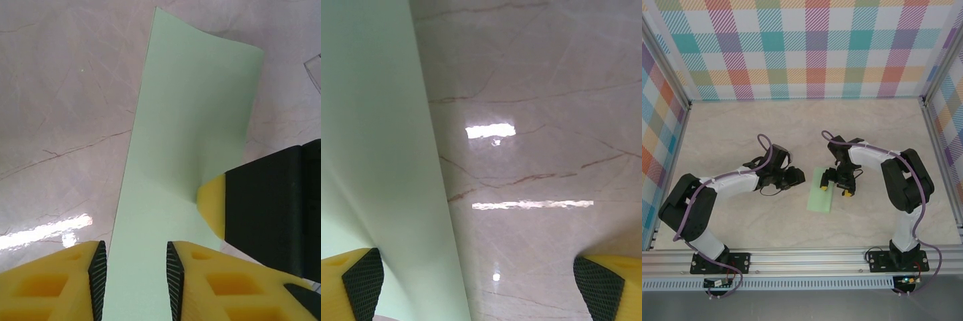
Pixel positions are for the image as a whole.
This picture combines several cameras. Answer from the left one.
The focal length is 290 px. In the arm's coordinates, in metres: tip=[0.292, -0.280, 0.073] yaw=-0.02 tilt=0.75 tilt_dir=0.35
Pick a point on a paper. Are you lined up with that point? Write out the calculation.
Paper: at (189, 117)
Spot straight below the gripper: (58, 205)
Gap right in the picture ≈ 0.088 m
Gap up in the picture ≈ 0.036 m
Picture right, in the arm's axes = (cos(yaw), sin(yaw)) = (cos(-0.02), sin(-0.02)) = (1.000, -0.020)
Picture up, in the arm's axes = (-sin(yaw), cos(yaw)) = (0.020, 1.000)
Move = gap right · picture right + gap up · picture up = 0.088 · (1.000, -0.020) + 0.036 · (0.020, 1.000) = (0.089, 0.034) m
Goal = tip + move = (0.292, -0.280) + (0.089, 0.034) = (0.381, -0.246) m
Distance to move = √(0.089² + 0.034²) = 0.095 m
Lined up (within 0.02 m)? 0.095 ≥ 0.02, so no
